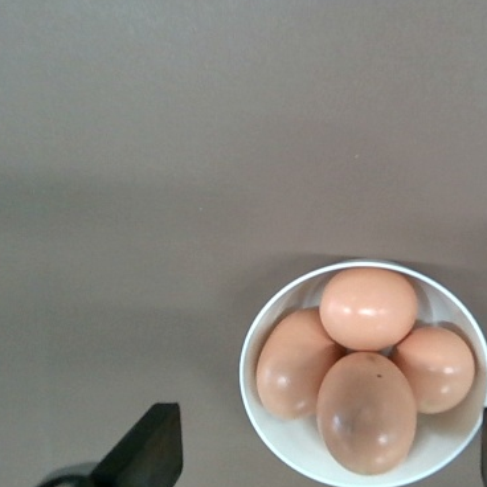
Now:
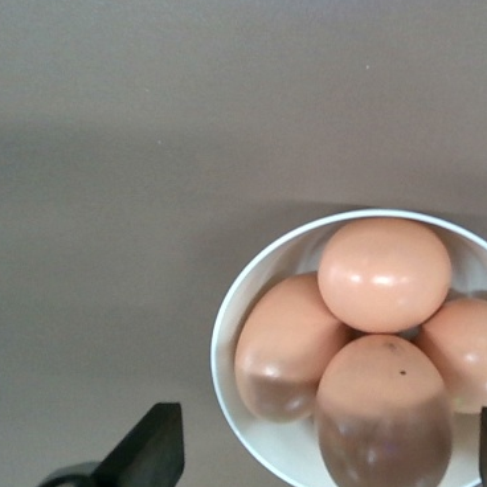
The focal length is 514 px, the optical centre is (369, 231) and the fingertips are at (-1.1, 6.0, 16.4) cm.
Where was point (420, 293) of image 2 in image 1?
[393, 321]
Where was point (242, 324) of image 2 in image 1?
[263, 345]
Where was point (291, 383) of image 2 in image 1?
[299, 388]
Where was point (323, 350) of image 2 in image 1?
[322, 363]
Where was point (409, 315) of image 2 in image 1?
[386, 338]
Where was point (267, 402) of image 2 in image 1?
[280, 404]
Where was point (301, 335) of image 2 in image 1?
[306, 353]
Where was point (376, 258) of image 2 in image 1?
[362, 296]
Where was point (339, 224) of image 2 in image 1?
[335, 272]
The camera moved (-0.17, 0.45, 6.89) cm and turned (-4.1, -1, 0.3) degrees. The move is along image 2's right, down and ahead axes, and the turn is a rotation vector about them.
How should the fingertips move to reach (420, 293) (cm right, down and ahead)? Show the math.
Match in image 1: (393, 321)
Lens distortion: small
Without the rotation = (393, 321) rotated by (4.1, 1, -0.3) degrees = (402, 283)
Shift in x = 402 - 420 = -18 px
Pixels from centre = 402 - 369 = 33 px
Depth = (focal length × move right - pixels from centre × move ahead) / shift = (514 × (-0.17) - 33 × 6.89) / (-18) = (-87.38 - 227.37) / (-18) = -314.75 / (-18) = 17.5 cm
Right of the camera = (x - centre x) × depth / focal length = (420 - 369) × 17.5 / 514 = 1.7 cm
Down from the camera = (y - centre y) × depth / focal length = (293 - 231) × 17.5 / 514 = 2.1 cm
Offset = (right, down, depth) - fingertips = (1.7, 2.1, 17.5) - (-1.1, 6.0, 16.4) = (2.8, -3.9, 1.1) cm
Between the fingers? no
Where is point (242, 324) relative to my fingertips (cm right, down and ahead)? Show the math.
Match in image 1: (263, 345)
Lens distortion: small
Without the rotation = (263, 345) rotated by (4.1, 1, -0.3) degrees = (274, 307)
Shift in x = 274 - 242 = 32 px
Pixels from centre = 274 - 369 = -95 px
Depth = (focal length × move right - pixels from centre × move ahead) / shift = (514 × (-0.17) - (-95) × 6.89) / 32 = (-87.38 - (-654.55)) / 32 = 567.17 / 32 = 17.7 cm
Right of the camera = (x - centre x) × depth / focal length = (242 - 369) × 17.7 / 514 = -4.4 cm
Down from the camera = (y - centre y) × depth / focal length = (324 - 231) × 17.7 / 514 = 3.2 cm
Offset = (right, down, depth) - fingertips = (-4.4, 3.2, 17.7) - (-1.1, 6.0, 16.4) = (-3.3, -2.8, 1.3) cm
Between the fingers? no
